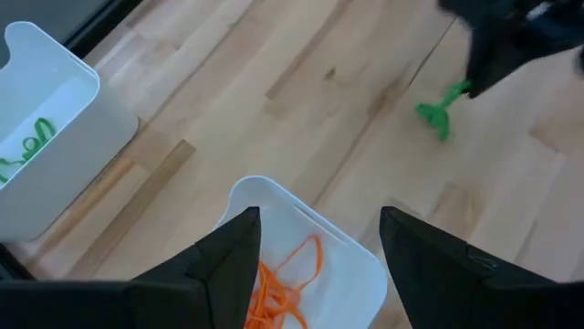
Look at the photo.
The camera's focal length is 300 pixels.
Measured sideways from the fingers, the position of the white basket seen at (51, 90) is 12.2 in left.
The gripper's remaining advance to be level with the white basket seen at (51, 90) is 10.7 in.
